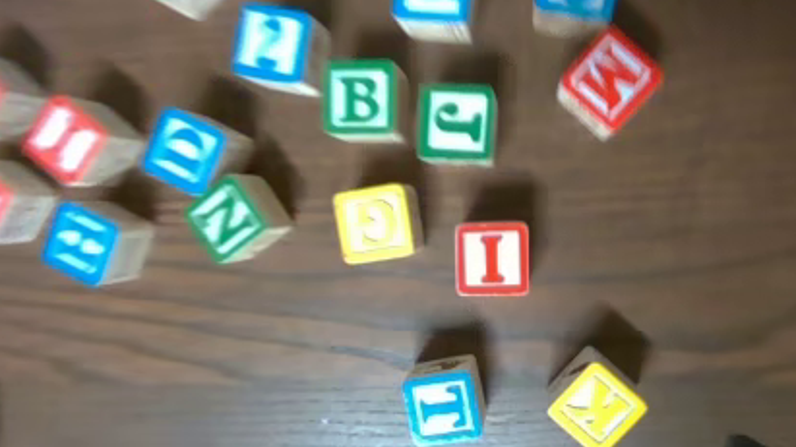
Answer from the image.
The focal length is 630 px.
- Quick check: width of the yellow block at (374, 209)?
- About 33mm.
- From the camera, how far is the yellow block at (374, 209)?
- About 262mm.
